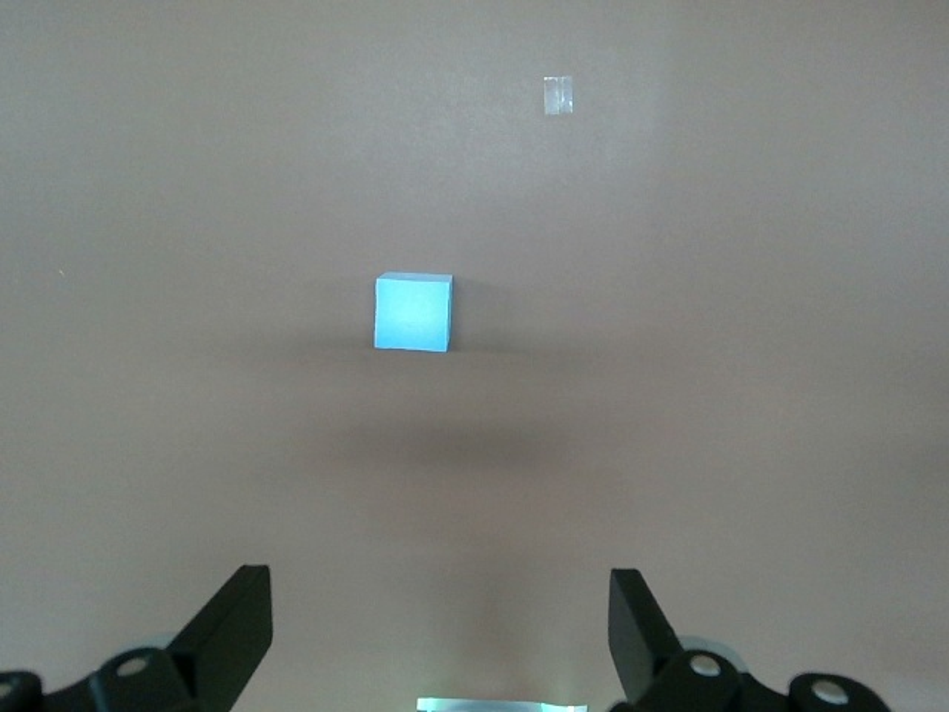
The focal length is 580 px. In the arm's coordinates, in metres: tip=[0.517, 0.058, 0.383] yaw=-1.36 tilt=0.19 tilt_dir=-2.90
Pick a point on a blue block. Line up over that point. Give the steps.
Blue block: pixel (412, 303)
Where the gripper would land: (465, 315)
Offset right in the picture ≈ -0.044 m
Offset up in the picture ≈ 0.020 m
Picture right, in the arm's axes = (cos(yaw), sin(yaw)) = (cos(-1.36), sin(-1.36)) = (0.209, -0.978)
Picture up, in the arm's axes = (-sin(yaw), cos(yaw)) = (0.978, 0.209)
Move = offset right * picture right + offset up * picture up = -0.044 * (0.209, -0.978) + 0.020 * (0.978, 0.209) = (0.010, 0.047) m
New position = tip + move = (0.517, 0.058) + (0.010, 0.047) = (0.527, 0.105) m
Length of the move = sqrt(0.010^2 + 0.047^2) = 0.048 m
Lined up already (within 0.02 m)? 0.048 >= 0.02, so no
